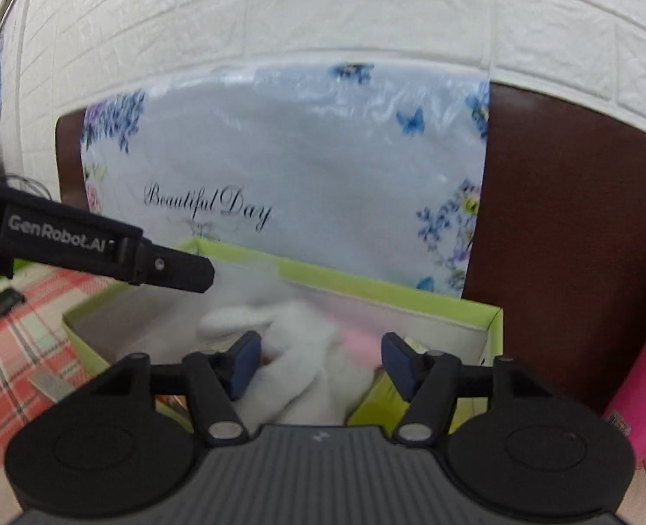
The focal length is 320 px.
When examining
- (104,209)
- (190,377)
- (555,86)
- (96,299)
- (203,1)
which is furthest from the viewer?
(104,209)

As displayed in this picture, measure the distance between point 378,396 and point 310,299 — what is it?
13.1 cm

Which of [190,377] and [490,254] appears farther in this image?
[490,254]

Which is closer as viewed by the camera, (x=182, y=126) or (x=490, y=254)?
(x=490, y=254)

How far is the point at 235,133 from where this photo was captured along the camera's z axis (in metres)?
0.243

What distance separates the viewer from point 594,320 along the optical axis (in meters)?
0.178

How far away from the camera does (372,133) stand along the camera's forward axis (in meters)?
0.202

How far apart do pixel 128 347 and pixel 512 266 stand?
306mm

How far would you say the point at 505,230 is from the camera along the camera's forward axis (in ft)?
0.625

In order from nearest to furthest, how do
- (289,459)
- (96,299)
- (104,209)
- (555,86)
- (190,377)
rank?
(289,459) < (190,377) < (555,86) < (96,299) < (104,209)

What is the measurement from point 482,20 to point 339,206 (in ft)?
0.584

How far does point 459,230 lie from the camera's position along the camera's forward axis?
204 mm

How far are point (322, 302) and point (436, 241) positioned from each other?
0.102 meters

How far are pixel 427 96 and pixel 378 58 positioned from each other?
0.054 meters

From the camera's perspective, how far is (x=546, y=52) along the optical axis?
0.480 feet

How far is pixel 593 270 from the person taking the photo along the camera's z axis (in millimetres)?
169

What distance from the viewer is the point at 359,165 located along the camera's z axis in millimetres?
215

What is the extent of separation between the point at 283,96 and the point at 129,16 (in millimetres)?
290

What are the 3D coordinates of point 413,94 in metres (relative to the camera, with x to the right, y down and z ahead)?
(0.058, -0.107, 0.182)

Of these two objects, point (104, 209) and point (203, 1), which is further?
point (104, 209)

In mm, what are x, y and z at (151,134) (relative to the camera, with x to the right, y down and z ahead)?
(-177, -133, 282)

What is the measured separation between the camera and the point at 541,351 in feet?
0.673

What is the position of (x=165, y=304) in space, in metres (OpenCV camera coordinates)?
(-0.143, 0.038, 0.268)
